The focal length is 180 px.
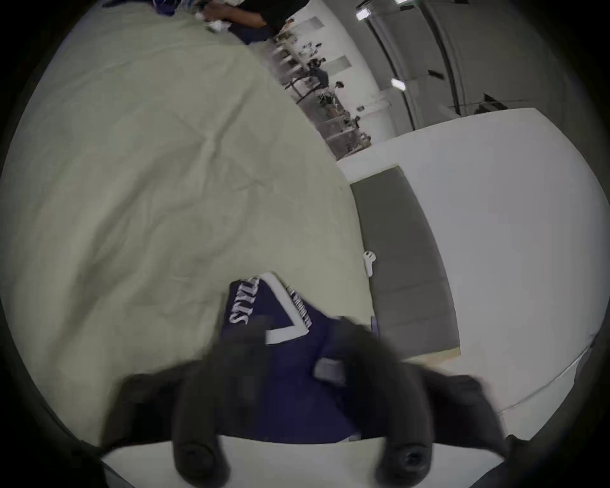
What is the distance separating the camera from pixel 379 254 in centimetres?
90.8

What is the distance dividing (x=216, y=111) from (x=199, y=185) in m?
0.158

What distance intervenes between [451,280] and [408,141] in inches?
47.80

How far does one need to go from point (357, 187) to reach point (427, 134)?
90.2 cm

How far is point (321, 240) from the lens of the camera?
1.421ft

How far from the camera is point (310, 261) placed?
0.358 m

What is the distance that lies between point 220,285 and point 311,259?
0.218 metres

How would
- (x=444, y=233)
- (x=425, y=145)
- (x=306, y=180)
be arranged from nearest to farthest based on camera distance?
(x=306, y=180) < (x=444, y=233) < (x=425, y=145)

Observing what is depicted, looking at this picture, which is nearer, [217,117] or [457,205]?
[217,117]

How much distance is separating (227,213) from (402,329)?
2.773 feet

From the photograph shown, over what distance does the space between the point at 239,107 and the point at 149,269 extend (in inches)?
13.37

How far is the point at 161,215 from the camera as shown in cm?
13.2

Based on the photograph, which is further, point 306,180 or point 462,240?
point 462,240

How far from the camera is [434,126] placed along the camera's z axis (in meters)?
1.142

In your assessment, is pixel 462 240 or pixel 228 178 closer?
pixel 228 178

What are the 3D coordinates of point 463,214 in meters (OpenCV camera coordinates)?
(0.901, -0.171, 0.764)

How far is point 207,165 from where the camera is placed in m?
0.194

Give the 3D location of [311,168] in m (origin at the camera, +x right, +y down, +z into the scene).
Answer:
(0.020, -0.236, 0.532)

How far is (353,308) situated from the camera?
1.691 feet

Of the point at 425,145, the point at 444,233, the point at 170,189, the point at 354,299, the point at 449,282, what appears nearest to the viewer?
the point at 170,189

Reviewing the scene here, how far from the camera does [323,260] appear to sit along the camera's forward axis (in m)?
0.416

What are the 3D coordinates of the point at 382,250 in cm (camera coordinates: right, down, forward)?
(41.1, 3.3, 90.2)

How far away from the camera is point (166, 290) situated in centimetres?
11.9
